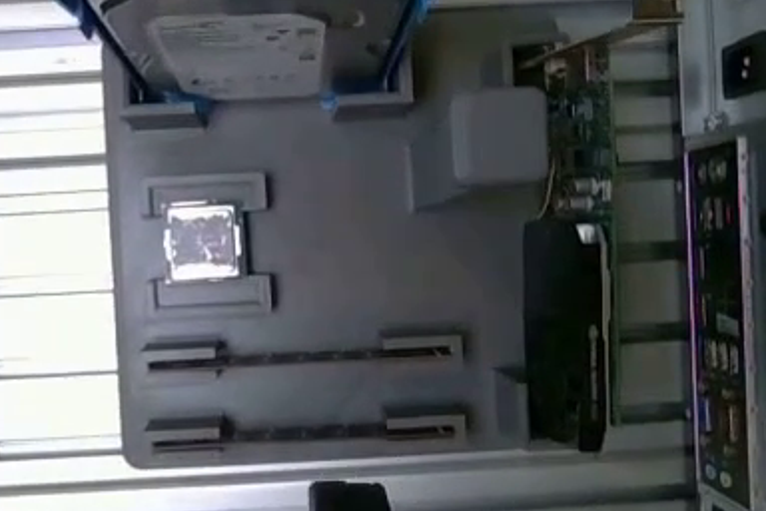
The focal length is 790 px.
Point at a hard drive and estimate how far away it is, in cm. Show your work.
Position in the image: (232, 10)
Opposite edges: (69, 8), (428, 6)
Size in pixels = sqrt((428 - 69)**2 + (8 - 6)**2) = 359 px
Physical size ~ 11.2 cm
Distance from the camera = focal length * physical size / size in pixels = 790 * 11.2 / 359 = 24.6 cm
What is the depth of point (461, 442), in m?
0.370
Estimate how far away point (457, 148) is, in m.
0.237
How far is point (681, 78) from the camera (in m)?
0.369
